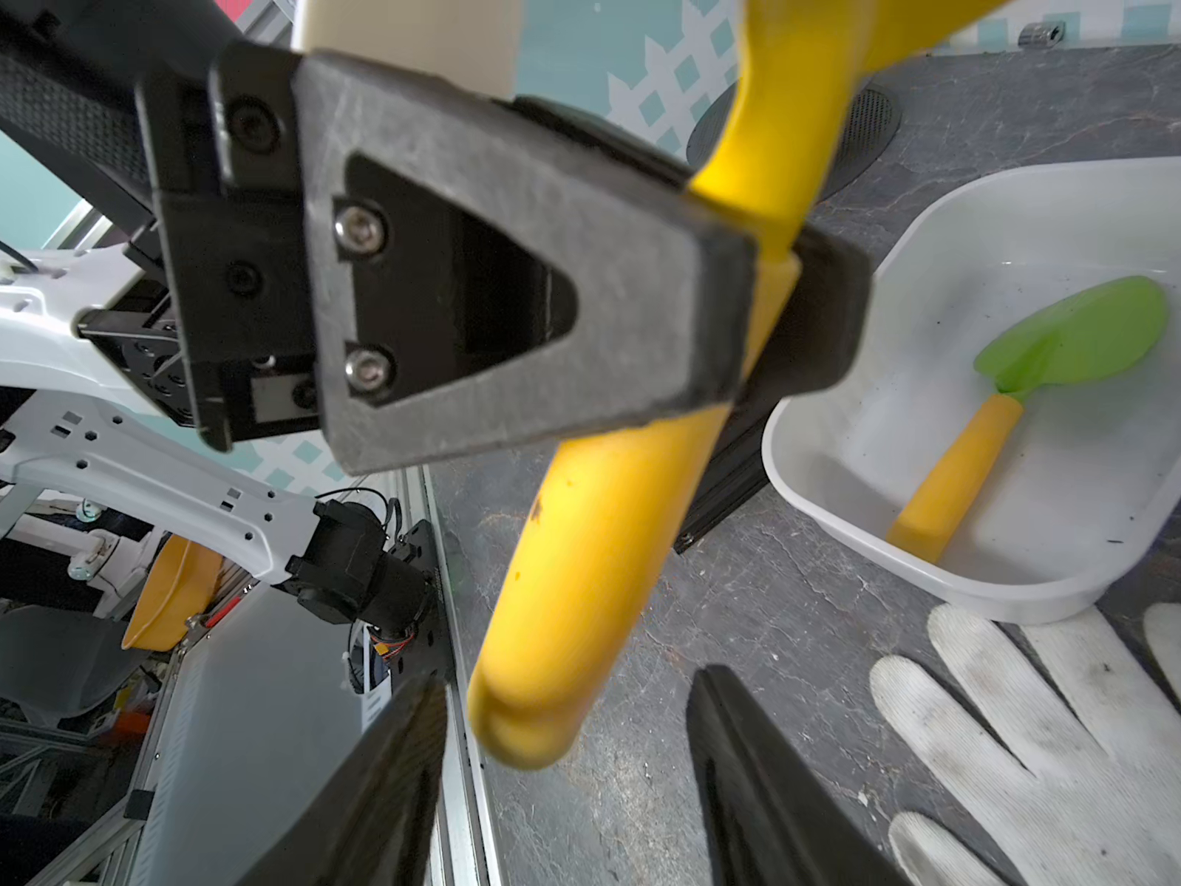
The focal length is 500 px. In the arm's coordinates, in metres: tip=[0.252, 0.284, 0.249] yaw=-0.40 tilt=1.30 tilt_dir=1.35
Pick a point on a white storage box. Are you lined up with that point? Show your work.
White storage box: pixel (1018, 598)
Going straight down, the gripper lands at: (569, 712)
Gap right in the picture ≈ 0.104 m
Gap up in the picture ≈ 0.067 m
Picture right, in the arm's axes = (cos(yaw), sin(yaw)) = (cos(-0.40), sin(-0.40)) = (0.921, -0.389)
Picture up, in the arm's axes = (-sin(yaw), cos(yaw)) = (0.389, 0.921)
Move = gap right × picture right + gap up × picture up = 0.104 × (0.921, -0.389) + 0.067 × (0.389, 0.921) = (0.122, 0.021) m
Target = tip + move = (0.252, 0.284) + (0.122, 0.021) = (0.374, 0.305) m
Distance to move = √(0.122² + 0.021²) = 0.124 m
Lined up (within 0.02 m)? 0.124 ≥ 0.02, so no
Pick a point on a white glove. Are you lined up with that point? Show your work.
White glove: pixel (1094, 729)
Going straight down, the gripper lands at: (569, 712)
Gap right in the picture ≈ 0.112 m
Gap up in the picture ≈ 0.035 m (as if seen from straight overhead; perspective puts the point's pixel below the landing spot)
Picture right, in the arm's axes = (cos(yaw), sin(yaw)) = (cos(-0.40), sin(-0.40)) = (0.921, -0.389)
Picture up, in the arm's axes = (-sin(yaw), cos(yaw)) = (0.389, 0.921)
Move = gap right × picture right + gap up × picture up = 0.112 × (0.921, -0.389) + 0.035 × (0.389, 0.921) = (0.117, -0.011) m
Target = tip + move = (0.252, 0.284) + (0.117, -0.011) = (0.369, 0.273) m
Distance to move = √(0.117² + (-0.011)²) = 0.118 m
Lined up (within 0.02 m)? 0.118 ≥ 0.02, so no
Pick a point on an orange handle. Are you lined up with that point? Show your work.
Orange handle: pixel (961, 476)
Going straight down, the gripper lands at: (569, 712)
Gap right in the picture ≈ 0.117 m
Gap up in the picture ≈ 0.144 m
Picture right, in the arm's axes = (cos(yaw), sin(yaw)) = (cos(-0.40), sin(-0.40)) = (0.921, -0.389)
Picture up, in the arm's axes = (-sin(yaw), cos(yaw)) = (0.389, 0.921)
Move = gap right × picture right + gap up × picture up = 0.117 × (0.921, -0.389) + 0.144 × (0.389, 0.921) = (0.164, 0.087) m
Target = tip + move = (0.252, 0.284) + (0.164, 0.087) = (0.416, 0.371) m
Distance to move = √(0.164² + 0.087²) = 0.186 m
Lined up (within 0.02 m)? 0.186 ≥ 0.02, so no
